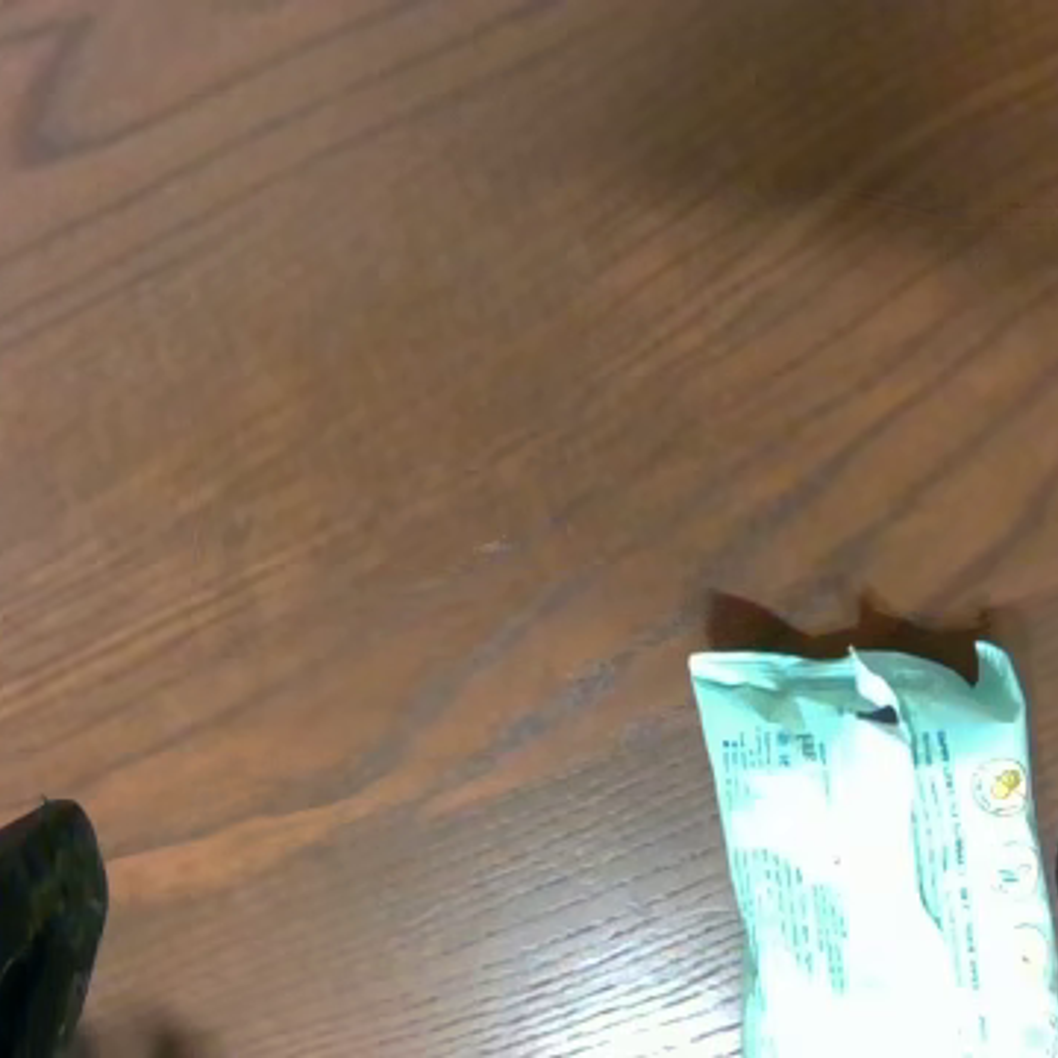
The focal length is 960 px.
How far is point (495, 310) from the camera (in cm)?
27.4
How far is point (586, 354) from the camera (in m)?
0.266
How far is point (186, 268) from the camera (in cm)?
30.3
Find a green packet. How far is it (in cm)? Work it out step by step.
Location: (871, 750)
Edges: (732, 876), (1032, 835)
Span in the image = √((1032 − 732)² + (876 − 835)²) = 303 px
Real span ≈ 6.8 cm
Depth = focal length × real span / span in the image = 960 × 6.8 / 303 = 21.5 cm
